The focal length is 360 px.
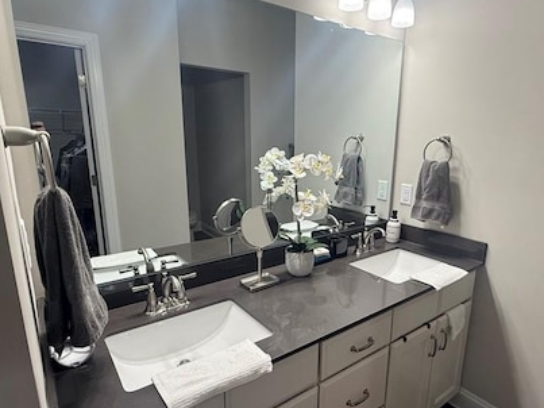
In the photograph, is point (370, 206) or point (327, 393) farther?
point (370, 206)

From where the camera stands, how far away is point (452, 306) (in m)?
1.62

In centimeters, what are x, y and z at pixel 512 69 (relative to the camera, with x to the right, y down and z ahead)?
(105, -58, 151)

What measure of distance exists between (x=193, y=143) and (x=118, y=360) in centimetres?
79

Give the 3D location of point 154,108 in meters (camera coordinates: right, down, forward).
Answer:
(-0.41, -0.34, 1.33)

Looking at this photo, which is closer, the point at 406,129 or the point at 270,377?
the point at 270,377

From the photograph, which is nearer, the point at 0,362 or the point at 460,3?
the point at 0,362

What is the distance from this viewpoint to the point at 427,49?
181 centimetres

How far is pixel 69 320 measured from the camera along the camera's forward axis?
862mm

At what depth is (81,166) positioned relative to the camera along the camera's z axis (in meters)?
1.22

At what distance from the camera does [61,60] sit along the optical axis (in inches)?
44.9

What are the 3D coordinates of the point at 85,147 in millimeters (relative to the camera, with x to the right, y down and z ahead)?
(-599, -178, 1215)

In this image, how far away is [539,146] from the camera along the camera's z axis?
1452 mm

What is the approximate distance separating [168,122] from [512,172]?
4.89 feet

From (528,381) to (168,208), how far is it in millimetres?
1836

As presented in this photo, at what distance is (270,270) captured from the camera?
5.29 feet

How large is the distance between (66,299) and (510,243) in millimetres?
1758

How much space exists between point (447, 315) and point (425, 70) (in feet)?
4.04

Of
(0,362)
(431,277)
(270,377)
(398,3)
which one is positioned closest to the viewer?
(0,362)

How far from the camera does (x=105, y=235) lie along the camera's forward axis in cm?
128

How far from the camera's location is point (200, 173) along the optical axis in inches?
57.2

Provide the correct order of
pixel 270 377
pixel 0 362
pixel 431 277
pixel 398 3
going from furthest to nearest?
pixel 398 3 → pixel 431 277 → pixel 270 377 → pixel 0 362

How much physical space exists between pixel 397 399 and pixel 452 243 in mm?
830
